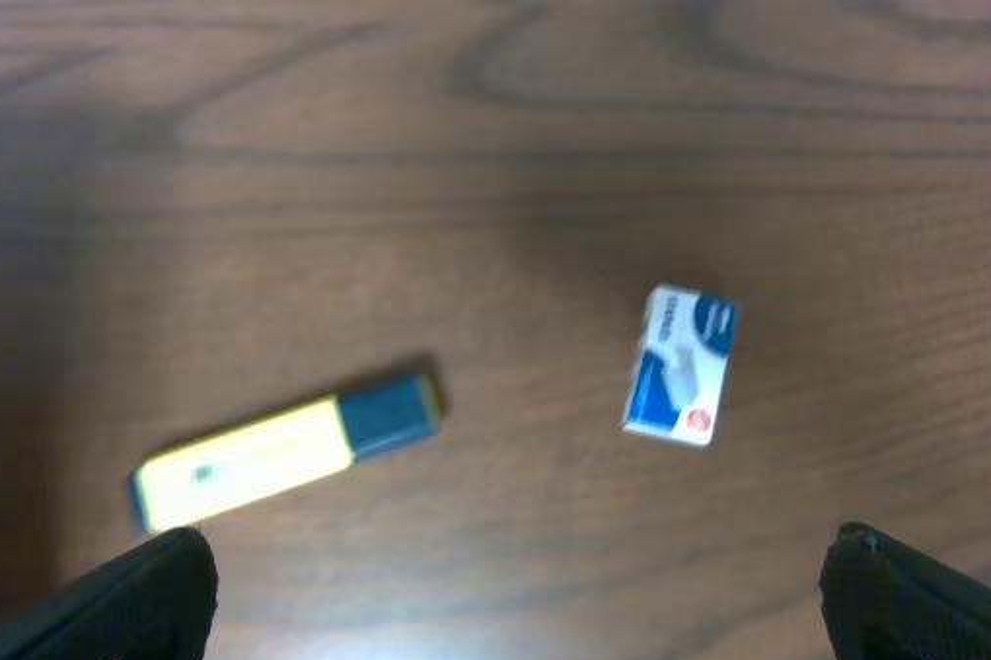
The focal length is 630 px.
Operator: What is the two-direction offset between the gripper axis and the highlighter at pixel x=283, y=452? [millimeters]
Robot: It's 83 millimeters left and 58 millimeters down in the gripper's frame.
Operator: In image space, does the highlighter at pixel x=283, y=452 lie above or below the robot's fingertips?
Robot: In the picture, the highlighter at pixel x=283, y=452 is above the robot's fingertips.
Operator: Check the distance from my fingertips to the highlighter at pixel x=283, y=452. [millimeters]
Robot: Around 156 millimeters, I'd say.
